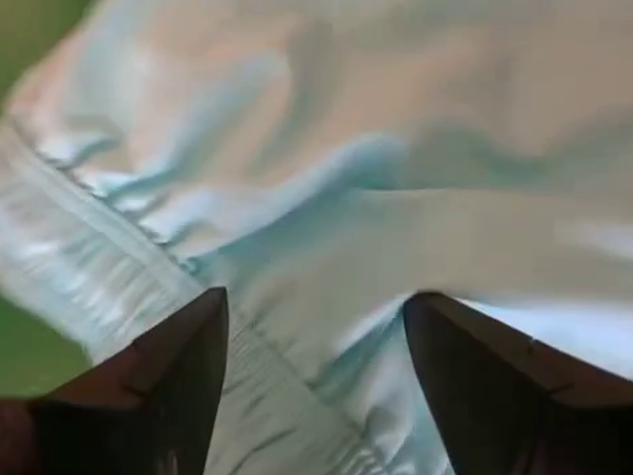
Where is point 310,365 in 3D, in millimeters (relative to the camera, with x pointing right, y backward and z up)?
(-3, -176, -52)

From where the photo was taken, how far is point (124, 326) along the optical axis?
0.188 metres

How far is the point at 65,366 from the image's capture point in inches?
7.63

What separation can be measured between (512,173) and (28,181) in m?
0.228

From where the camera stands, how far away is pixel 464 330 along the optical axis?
0.082 meters

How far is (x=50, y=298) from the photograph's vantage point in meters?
0.198

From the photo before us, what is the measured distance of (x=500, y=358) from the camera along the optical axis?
7.2 centimetres

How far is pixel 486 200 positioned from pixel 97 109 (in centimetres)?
19.0

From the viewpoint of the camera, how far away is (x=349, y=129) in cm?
19.2

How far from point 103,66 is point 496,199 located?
0.201m

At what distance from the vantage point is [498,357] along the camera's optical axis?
72mm

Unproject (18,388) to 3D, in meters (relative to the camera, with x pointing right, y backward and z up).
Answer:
(-0.144, -0.195, -0.073)

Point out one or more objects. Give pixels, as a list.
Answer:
- elastic band (75, 244)

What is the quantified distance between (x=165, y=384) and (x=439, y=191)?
15.2 centimetres

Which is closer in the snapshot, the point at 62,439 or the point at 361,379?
the point at 62,439

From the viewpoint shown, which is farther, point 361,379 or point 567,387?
point 361,379

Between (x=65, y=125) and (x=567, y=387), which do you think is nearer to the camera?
(x=567, y=387)

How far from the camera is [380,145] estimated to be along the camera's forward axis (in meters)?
0.189
